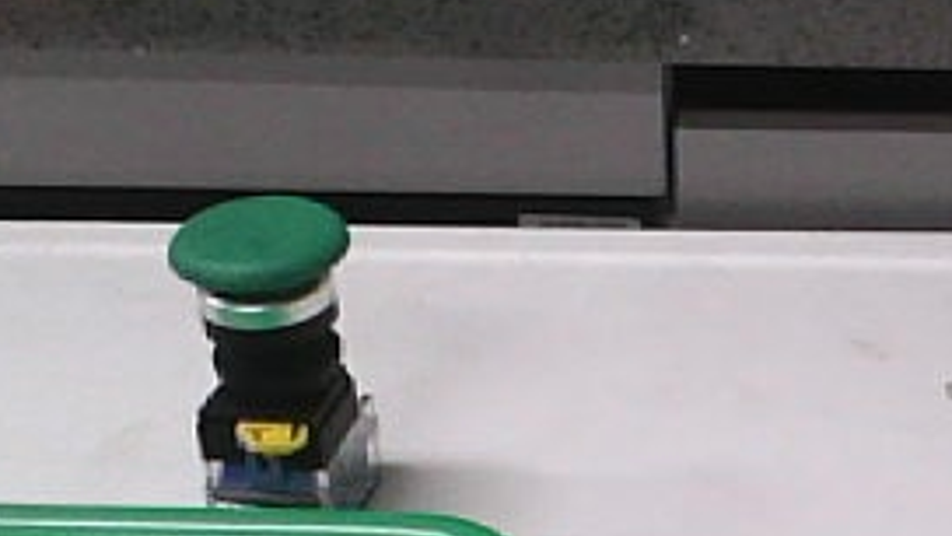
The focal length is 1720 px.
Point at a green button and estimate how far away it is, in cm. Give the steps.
Location: (260, 243)
Opposite edges: (169, 248), (348, 248)
Apparent span = 348 - 169 = 179 px
Physical span ≈ 3.7 cm
Distance = focal length · physical span / apparent span = 1720 · 3.7 / 179 = 35.6 cm
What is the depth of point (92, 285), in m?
0.518
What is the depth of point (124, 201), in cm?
55.8
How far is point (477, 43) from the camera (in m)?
0.509
